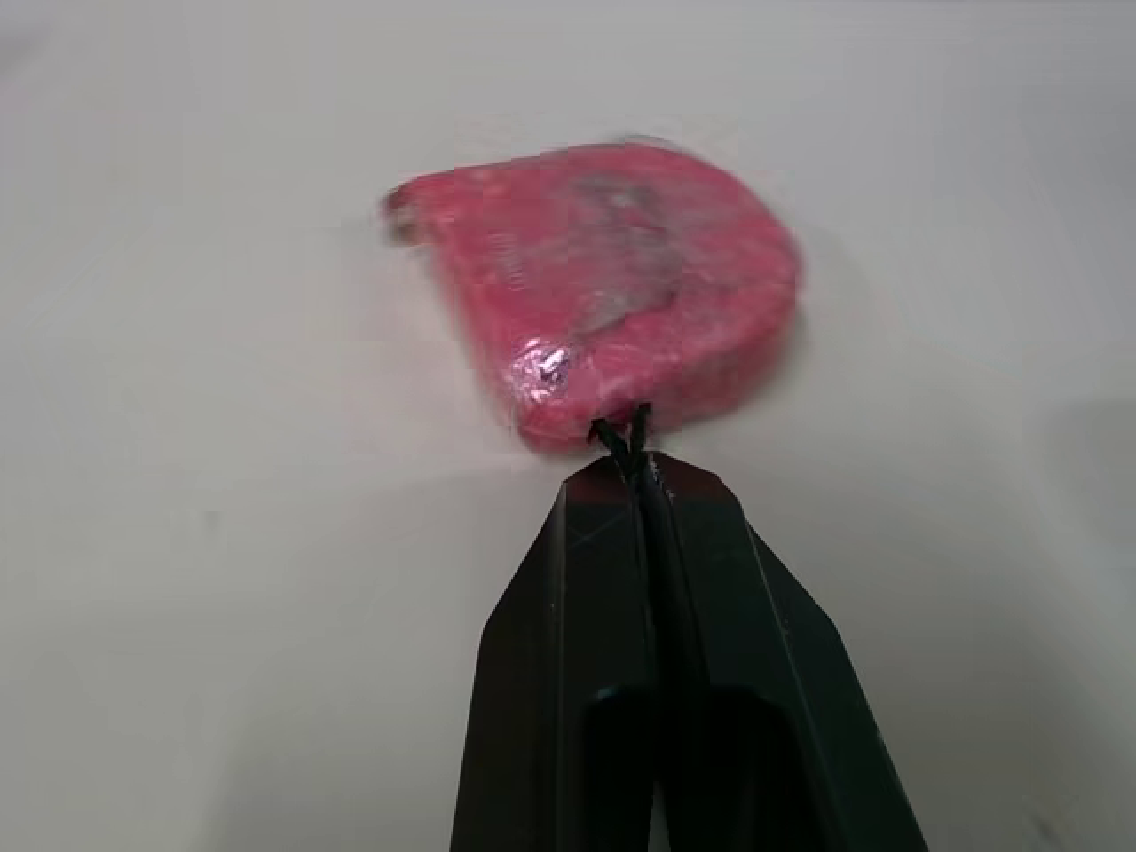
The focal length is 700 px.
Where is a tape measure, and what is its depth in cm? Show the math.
Location: (613, 284)
Opposite edges: (457, 323), (794, 243)
Size in pixels = √((794 − 457)² + (323 − 243)²) = 346 px
Actual size ≈ 5.6 cm
Distance = focal length × actual size ÷ size in pixels = 700 × 5.6 ÷ 346 = 11.3 cm
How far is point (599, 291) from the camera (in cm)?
10.3
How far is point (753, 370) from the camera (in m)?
0.108
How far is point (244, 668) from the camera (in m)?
0.083
